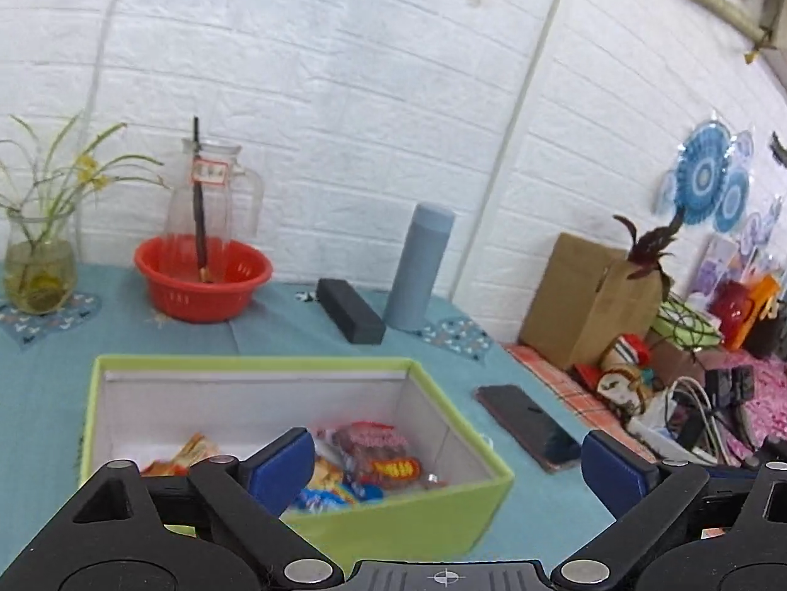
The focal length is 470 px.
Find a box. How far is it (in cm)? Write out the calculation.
Position in the image: (587, 300)
Endpoints: (569, 368), (618, 249)
Size in the image = √((618 − 569)² + (368 − 249)²) = 129 px
Real size ≈ 26.3 cm
Depth = focal length × real size / size in the image = 470 × 26.3 / 129 = 95.8 cm
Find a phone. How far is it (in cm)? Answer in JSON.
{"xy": [538, 434], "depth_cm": 54.8}
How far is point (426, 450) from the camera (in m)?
0.408
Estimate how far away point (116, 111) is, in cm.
46.5
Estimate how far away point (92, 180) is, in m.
0.411
